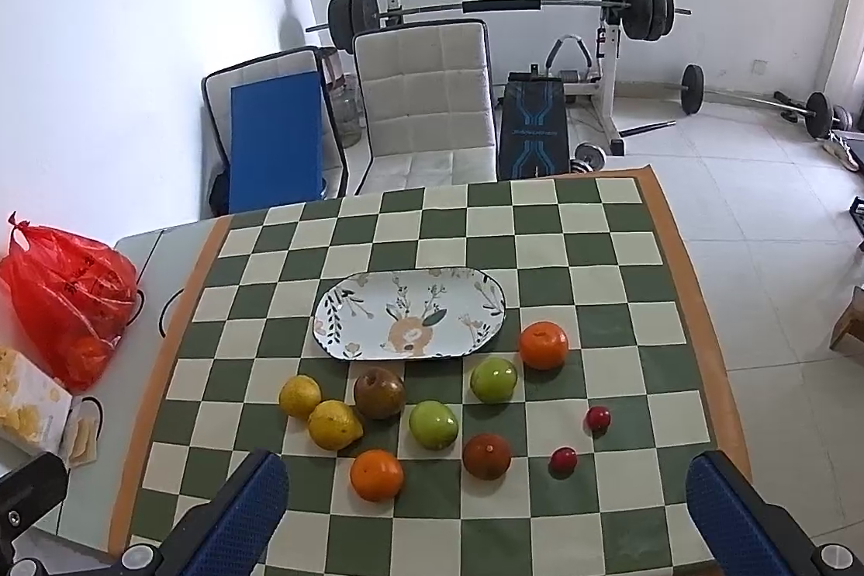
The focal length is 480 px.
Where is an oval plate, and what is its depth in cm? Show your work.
Position in the image: (406, 313)
Edges: (313, 318), (506, 309)
Span in the image = √((506 - 313)² + (318 - 309)²) = 193 px
Actual span ≈ 27.7 cm
Distance from the camera = focal length · actual span / span in the image = 480 · 27.7 / 193 = 68.9 cm
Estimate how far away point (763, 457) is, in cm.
119.3
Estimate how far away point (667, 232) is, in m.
0.753
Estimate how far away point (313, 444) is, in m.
0.567
